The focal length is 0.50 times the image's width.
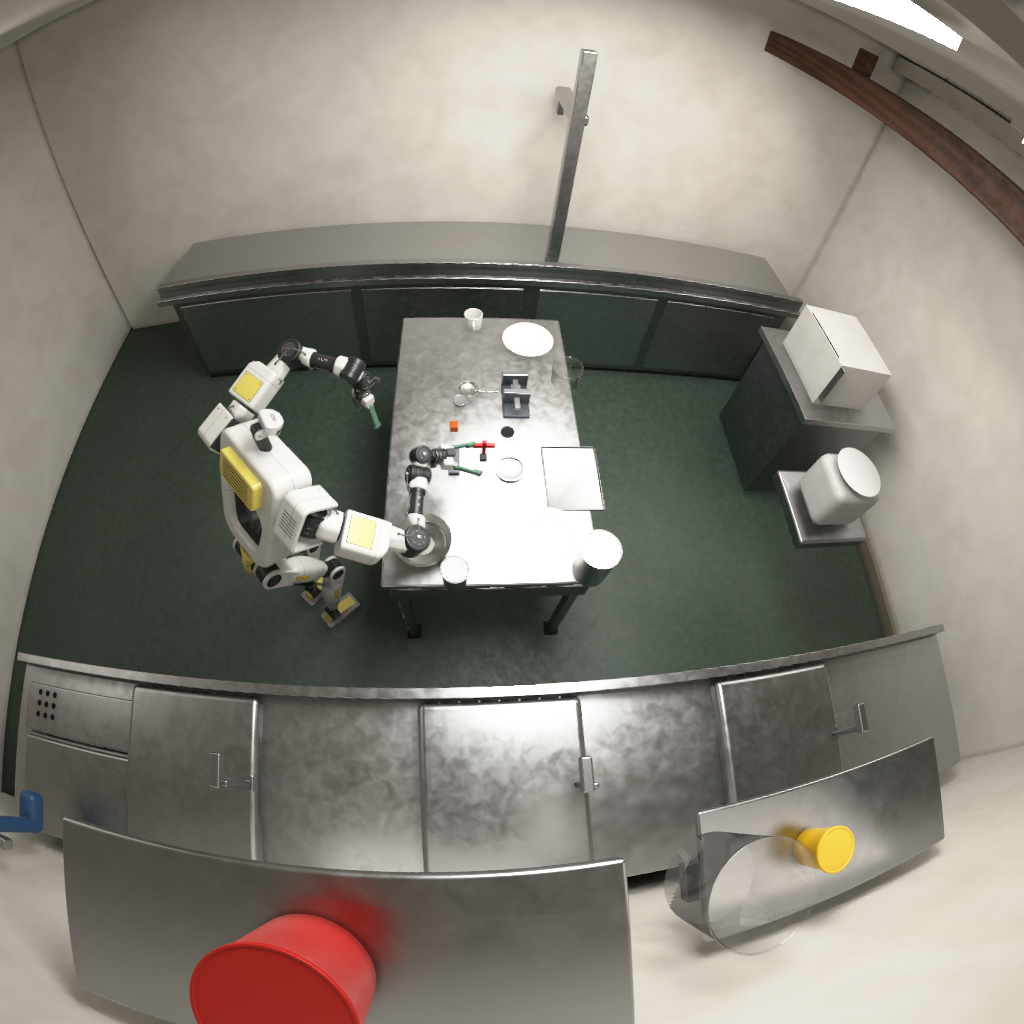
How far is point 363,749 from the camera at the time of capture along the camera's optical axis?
66.60 inches

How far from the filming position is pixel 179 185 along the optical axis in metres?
2.735

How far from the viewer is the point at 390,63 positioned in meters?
2.289

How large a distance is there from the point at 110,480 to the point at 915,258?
616.2 centimetres

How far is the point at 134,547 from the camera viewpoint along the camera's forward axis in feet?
9.338

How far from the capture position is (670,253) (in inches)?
134.41

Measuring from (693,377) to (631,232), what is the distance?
131.2cm

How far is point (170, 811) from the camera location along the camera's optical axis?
138.0 cm

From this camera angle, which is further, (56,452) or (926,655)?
(56,452)

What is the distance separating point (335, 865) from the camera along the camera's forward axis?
4.805ft

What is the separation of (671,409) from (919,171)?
2812mm

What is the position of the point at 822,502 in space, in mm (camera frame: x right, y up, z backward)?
(1496, 46, -2160)

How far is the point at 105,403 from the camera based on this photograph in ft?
11.123

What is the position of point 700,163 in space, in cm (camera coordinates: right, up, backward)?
(139.7, 258.3, -301.1)

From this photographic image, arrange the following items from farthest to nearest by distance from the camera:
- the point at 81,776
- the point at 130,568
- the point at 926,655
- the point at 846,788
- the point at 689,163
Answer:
1. the point at 689,163
2. the point at 130,568
3. the point at 926,655
4. the point at 81,776
5. the point at 846,788

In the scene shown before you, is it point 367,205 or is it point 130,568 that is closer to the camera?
point 130,568

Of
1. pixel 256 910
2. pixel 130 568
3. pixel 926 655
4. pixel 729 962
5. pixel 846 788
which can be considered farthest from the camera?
pixel 130 568

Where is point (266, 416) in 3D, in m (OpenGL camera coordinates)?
(-0.820, 0.319, -1.559)

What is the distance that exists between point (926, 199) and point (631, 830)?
4237 mm

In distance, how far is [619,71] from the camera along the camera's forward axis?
7.905 ft

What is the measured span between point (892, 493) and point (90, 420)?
6477mm

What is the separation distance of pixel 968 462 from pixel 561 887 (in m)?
3.442

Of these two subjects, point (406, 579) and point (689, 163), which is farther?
point (689, 163)
